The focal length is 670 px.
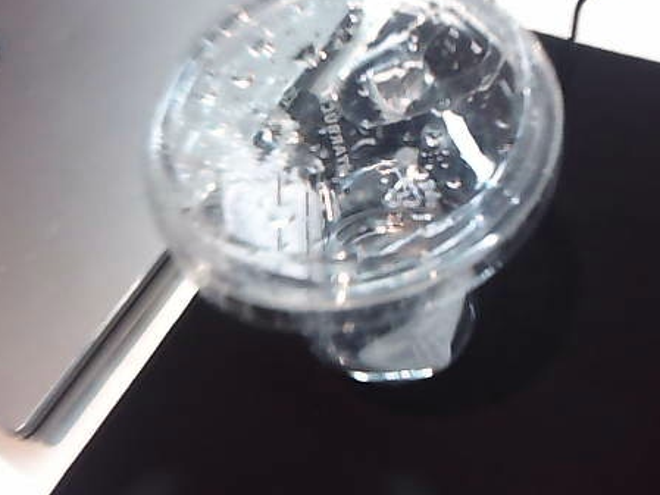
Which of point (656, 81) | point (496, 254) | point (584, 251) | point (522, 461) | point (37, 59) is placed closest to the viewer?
point (496, 254)

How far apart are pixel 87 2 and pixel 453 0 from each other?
0.803 ft

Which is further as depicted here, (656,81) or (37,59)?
(37,59)

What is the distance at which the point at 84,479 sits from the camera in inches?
9.12

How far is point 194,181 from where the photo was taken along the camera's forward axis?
143 millimetres

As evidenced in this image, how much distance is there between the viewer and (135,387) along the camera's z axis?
0.799ft

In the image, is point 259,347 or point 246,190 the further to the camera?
point 259,347

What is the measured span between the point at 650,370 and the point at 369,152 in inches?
5.00

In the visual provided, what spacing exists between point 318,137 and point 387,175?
0.060 feet

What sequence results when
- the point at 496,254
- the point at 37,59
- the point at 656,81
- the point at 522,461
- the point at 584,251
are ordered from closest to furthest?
the point at 496,254
the point at 522,461
the point at 584,251
the point at 656,81
the point at 37,59

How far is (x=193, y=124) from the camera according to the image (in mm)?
150

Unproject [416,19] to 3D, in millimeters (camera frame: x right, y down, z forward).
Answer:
(20, -52, 151)

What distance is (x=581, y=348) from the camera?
21.5 centimetres

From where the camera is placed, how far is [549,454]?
20.2cm

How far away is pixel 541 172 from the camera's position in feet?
0.427

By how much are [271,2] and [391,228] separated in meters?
0.070

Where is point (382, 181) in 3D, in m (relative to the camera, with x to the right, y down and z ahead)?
(0.011, -0.014, 0.137)

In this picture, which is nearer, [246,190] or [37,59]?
[246,190]

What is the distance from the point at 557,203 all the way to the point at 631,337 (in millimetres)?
55

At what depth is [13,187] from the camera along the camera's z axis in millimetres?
284

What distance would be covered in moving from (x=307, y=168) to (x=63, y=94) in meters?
0.206

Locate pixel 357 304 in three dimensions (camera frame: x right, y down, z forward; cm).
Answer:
(0.5, 1.1, 12.5)

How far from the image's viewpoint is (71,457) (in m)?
0.237
